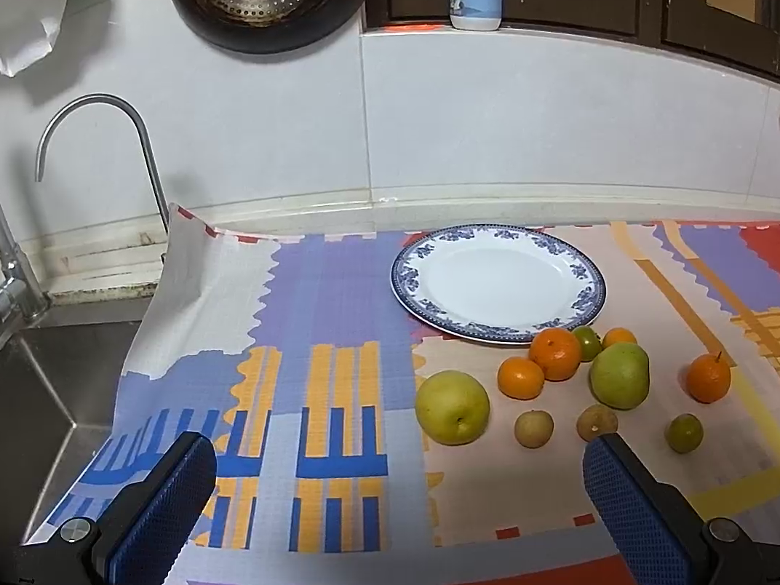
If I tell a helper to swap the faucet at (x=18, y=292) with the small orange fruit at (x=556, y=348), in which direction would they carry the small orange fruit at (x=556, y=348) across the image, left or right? Left
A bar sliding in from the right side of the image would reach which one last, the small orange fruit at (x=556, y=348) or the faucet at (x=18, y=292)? The faucet
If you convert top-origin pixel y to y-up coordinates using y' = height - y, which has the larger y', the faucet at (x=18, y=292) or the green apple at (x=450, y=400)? The faucet
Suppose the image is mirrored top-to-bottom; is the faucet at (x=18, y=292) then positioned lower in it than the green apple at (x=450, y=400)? Yes
